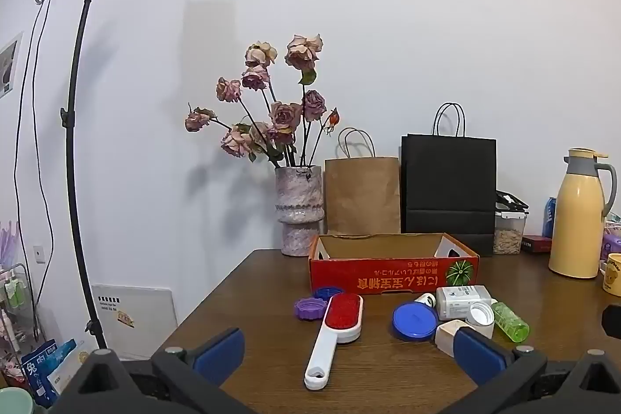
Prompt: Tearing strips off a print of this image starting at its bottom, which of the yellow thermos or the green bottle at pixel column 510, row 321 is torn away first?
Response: The green bottle.

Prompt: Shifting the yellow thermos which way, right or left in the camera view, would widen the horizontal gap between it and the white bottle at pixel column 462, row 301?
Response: Right.

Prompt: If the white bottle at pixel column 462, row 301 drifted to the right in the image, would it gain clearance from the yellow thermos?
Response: No.

